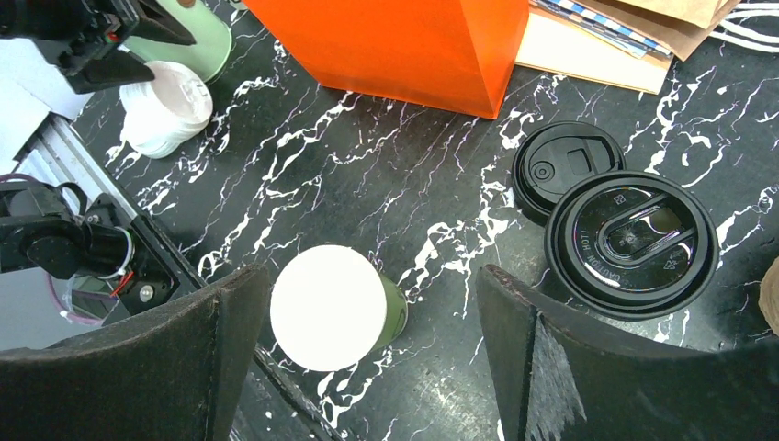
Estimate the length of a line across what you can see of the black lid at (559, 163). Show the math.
Physical span ≈ 8.4 cm
Edges: (515, 194), (605, 132)
Span in pixels = √((605 − 515)² + (194 − 132)²) = 109 px
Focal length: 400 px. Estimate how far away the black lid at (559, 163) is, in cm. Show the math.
Depth = focal length × physical span / span in pixels = 400 × 8.4 / 109 = 30.8 cm
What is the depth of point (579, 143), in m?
0.32
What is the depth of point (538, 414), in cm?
9.1
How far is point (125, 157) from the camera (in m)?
0.55
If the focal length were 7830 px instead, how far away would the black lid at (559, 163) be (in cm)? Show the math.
Depth = focal length × physical span / span in pixels = 7830 × 8.4 / 109 = 603.4 cm
